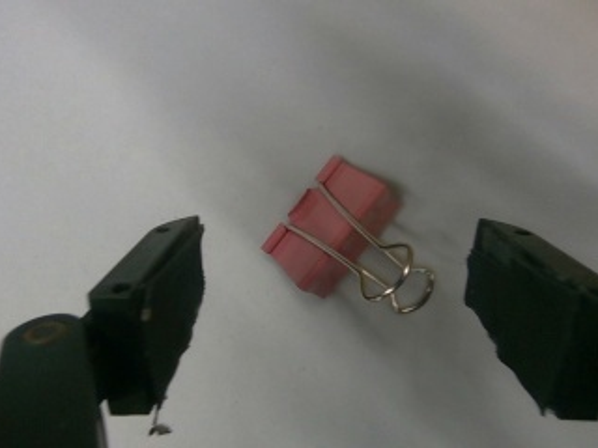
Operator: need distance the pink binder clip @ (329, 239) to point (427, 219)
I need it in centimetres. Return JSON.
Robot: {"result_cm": 3.5}
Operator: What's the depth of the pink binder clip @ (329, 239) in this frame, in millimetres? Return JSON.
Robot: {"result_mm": 139}
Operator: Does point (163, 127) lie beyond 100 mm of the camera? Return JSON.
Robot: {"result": true}
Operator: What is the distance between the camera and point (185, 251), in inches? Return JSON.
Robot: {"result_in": 3.4}
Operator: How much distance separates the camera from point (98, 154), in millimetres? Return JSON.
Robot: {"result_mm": 157}
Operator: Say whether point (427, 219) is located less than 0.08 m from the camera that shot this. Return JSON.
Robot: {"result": false}
